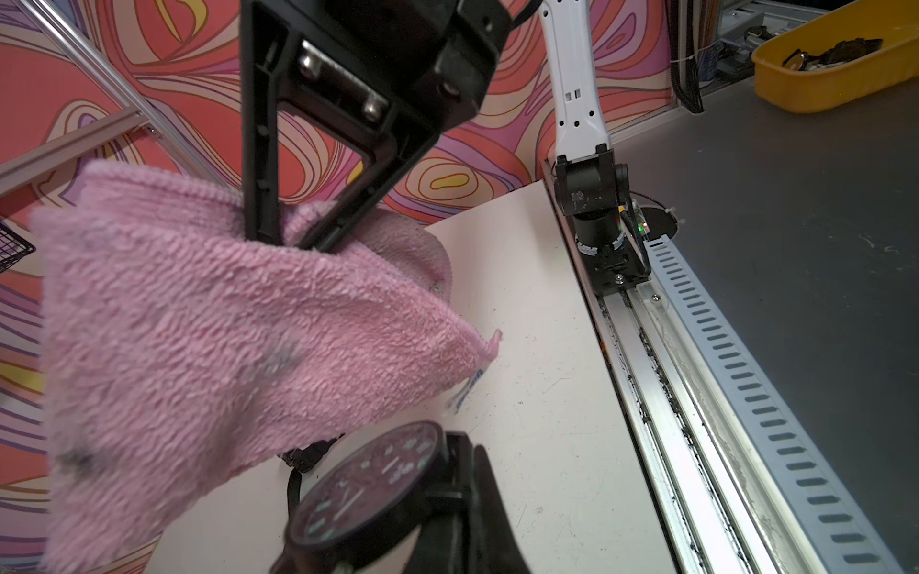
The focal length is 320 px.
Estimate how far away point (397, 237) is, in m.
0.145
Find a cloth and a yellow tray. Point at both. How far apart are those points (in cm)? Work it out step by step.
Cloth: at (228, 349), depth ≈ 9.9 cm
Yellow tray: at (802, 92), depth ≈ 46.1 cm
Gap across the image ≈ 62.6 cm
Depth gap = 46.1 − 9.9 = 36.2 cm
Straight-line distance = √(gap across the image² + depth gap²) = √(62.6² + 36.2²) = 72.3 cm
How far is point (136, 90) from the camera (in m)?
0.649
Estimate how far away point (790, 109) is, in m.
0.490
